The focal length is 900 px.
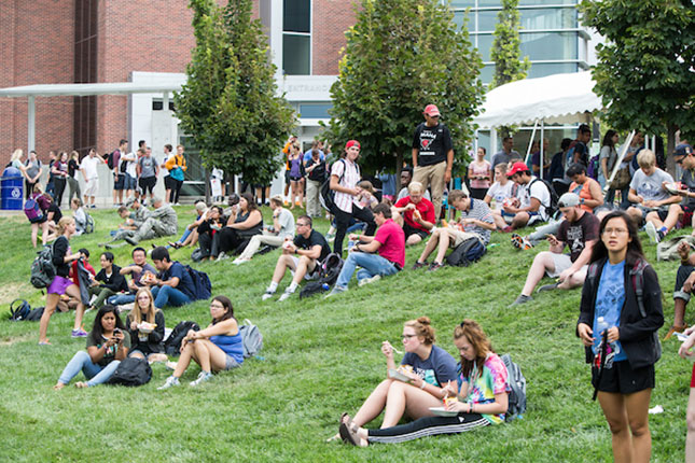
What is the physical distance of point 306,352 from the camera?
10875mm

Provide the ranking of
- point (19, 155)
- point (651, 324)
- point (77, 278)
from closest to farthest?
point (651, 324)
point (77, 278)
point (19, 155)

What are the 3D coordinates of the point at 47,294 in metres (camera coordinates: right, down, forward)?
(-4.76, 1.00, 14.31)

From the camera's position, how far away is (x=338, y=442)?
745 centimetres

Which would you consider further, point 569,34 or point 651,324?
point 569,34

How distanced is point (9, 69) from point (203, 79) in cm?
2178

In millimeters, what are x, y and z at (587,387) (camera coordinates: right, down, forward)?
(2094, 1357, 7848)

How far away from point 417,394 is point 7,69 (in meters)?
39.9

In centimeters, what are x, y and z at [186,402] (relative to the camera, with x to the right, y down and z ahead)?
(-166, 177, 932)

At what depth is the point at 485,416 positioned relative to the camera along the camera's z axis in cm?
723

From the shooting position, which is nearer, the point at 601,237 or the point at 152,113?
the point at 601,237

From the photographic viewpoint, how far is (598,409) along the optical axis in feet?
24.0

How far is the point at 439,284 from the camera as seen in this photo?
42.6ft

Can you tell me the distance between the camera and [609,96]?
50.3 feet

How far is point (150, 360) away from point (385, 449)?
5222 millimetres

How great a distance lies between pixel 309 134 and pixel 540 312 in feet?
90.7

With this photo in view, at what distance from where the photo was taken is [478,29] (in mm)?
44875

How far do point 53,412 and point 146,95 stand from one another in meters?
31.4

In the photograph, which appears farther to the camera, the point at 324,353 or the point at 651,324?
the point at 324,353

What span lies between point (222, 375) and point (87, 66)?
1399 inches

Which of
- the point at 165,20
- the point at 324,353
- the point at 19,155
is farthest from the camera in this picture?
the point at 165,20

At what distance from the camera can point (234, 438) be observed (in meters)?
7.84

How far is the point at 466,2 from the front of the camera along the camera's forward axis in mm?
45000
